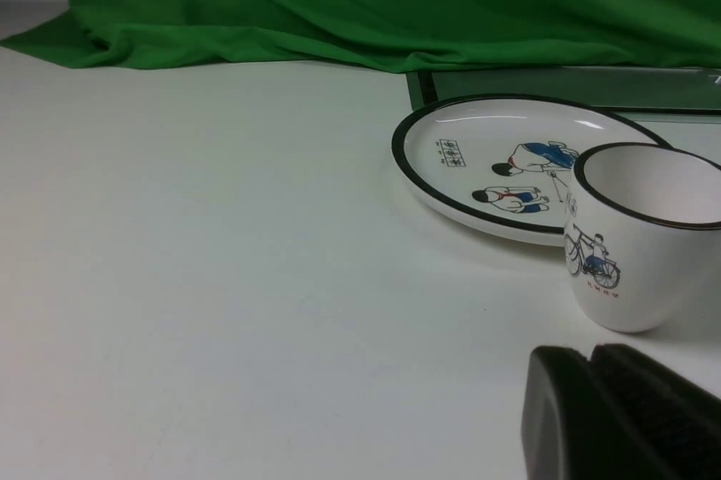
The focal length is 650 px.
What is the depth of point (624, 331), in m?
0.319
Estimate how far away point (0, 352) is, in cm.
30.7
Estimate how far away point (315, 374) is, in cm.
29.9
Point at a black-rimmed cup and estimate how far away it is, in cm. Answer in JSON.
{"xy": [655, 232], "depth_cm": 26.9}
